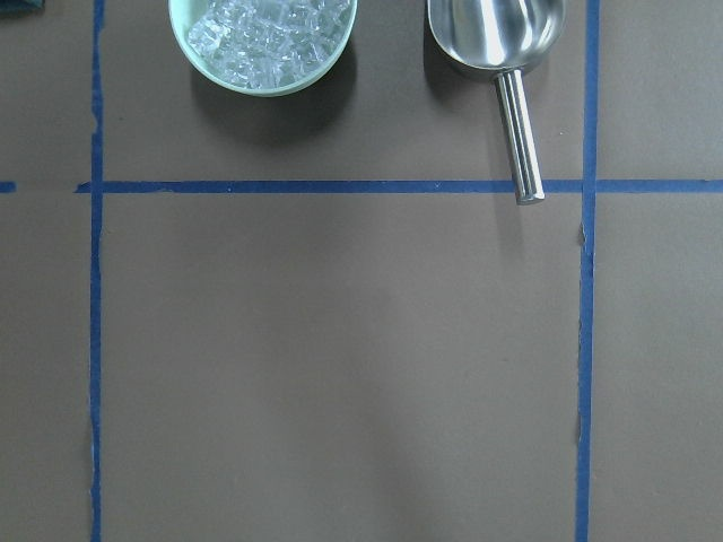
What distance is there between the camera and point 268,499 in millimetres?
431

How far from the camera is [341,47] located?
14.36 inches

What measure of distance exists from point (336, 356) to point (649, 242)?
0.861 feet

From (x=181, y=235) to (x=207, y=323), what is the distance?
76 mm

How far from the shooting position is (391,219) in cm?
42.0

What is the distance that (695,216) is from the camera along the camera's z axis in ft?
1.328

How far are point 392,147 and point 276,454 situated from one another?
0.879ft

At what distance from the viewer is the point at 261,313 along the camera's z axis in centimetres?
42.9

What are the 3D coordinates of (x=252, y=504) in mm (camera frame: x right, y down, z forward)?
(-91, 194, 432)

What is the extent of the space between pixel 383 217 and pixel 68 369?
0.295 meters

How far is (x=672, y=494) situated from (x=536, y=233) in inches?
9.14

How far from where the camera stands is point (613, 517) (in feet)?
1.355

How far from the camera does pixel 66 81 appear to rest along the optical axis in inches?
17.14

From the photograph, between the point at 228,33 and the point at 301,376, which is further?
the point at 301,376

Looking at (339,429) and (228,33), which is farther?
(339,429)

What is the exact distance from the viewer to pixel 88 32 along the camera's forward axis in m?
0.433

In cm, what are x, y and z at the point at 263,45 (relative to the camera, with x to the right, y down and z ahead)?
(-7.4, -16.6, 38.8)

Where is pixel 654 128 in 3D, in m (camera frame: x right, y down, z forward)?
(0.227, -0.110, 0.405)

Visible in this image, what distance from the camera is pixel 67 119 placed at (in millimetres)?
436

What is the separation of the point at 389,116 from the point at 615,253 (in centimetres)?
20.8
